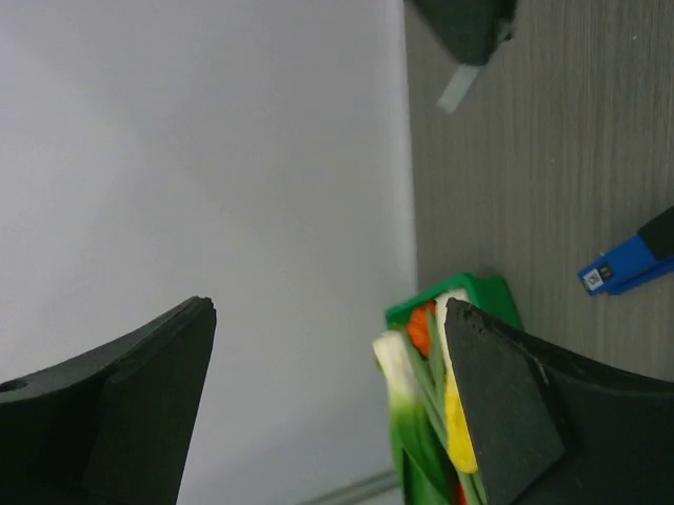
the blue stapler left-right relation to gripper ... right
end effector to the blue stapler axial (cm) ... 10.3
